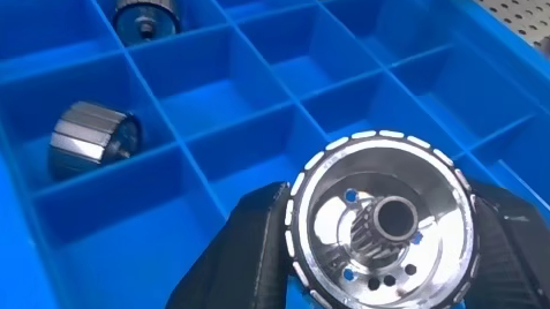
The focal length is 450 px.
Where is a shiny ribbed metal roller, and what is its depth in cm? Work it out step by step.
Position in the image: (381, 238)
Edges: (286, 231), (474, 231)
Span in pixels = 474 - 286 = 188 px
Real span: about 3.6 cm
Distance from the camera = focal length * real span / span in pixels = 450 * 3.6 / 188 = 8.6 cm
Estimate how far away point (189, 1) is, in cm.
24.6
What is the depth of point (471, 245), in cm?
8.5
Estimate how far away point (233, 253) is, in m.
0.073
